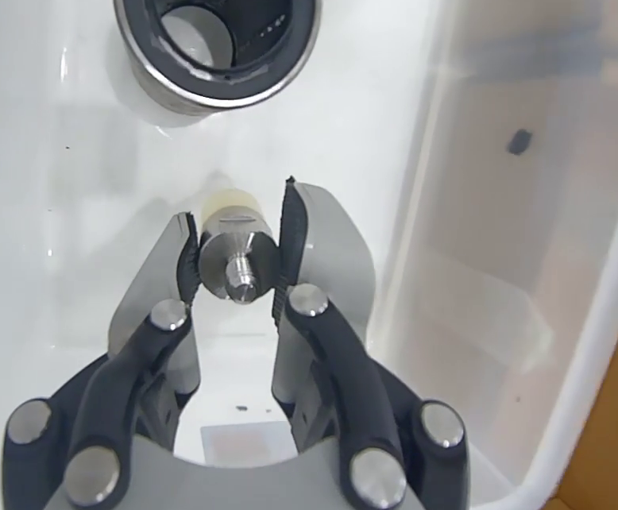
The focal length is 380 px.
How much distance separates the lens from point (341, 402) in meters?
0.074

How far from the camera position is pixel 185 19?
0.136 m

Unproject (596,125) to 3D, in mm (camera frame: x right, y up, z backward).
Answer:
(92, 42, -126)

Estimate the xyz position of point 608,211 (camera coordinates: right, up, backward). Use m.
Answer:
(0.092, 0.013, -0.125)

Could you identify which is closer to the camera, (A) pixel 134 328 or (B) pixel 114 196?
(A) pixel 134 328

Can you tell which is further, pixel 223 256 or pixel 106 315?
pixel 106 315

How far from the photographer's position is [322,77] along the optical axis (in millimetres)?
167

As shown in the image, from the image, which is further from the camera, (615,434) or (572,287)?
(615,434)

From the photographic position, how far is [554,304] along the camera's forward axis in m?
0.142

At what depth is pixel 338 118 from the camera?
17.7 centimetres

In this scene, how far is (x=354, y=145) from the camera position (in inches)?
7.27

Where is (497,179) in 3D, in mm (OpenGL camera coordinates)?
(76, 31, -161)

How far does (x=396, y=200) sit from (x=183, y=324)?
148 mm

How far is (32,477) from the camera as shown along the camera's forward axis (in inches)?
2.32

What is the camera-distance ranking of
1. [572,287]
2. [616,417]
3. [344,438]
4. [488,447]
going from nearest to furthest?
[344,438] < [572,287] < [488,447] < [616,417]

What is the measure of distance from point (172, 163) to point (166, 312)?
0.302ft

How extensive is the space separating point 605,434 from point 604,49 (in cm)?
33.0

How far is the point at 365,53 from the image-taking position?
171 mm

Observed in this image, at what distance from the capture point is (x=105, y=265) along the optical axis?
0.159 meters

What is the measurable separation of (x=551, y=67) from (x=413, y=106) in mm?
63

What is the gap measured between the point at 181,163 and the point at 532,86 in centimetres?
14.2

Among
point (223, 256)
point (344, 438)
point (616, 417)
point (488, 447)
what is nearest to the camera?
point (344, 438)
